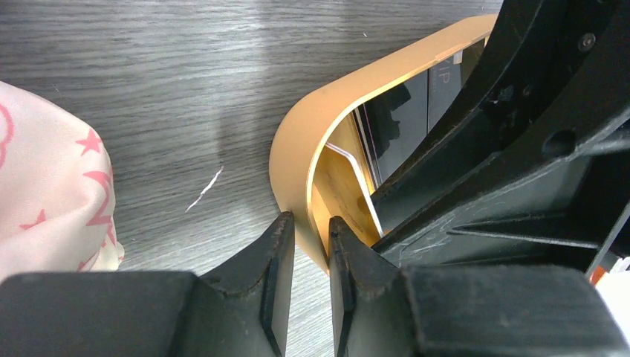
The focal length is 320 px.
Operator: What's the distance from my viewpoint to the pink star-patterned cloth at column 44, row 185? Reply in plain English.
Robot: Seen from the camera, the pink star-patterned cloth at column 44, row 185 lies at a depth of 8.1 centimetres.
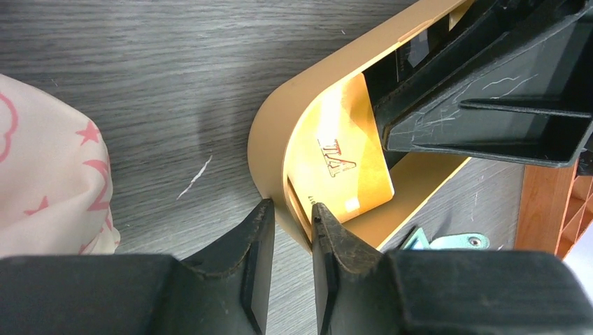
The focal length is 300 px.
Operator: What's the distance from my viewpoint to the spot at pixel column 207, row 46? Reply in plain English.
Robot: Seen from the camera, the spot at pixel column 207, row 46 lies at a depth of 13.1 centimetres.
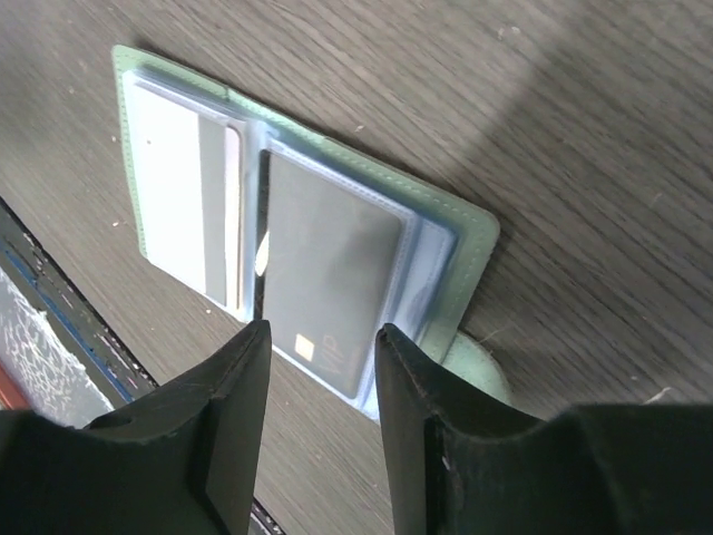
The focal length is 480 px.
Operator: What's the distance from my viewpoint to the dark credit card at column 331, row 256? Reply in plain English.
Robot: Seen from the camera, the dark credit card at column 331, row 256 lies at a depth of 15.8 centimetres.
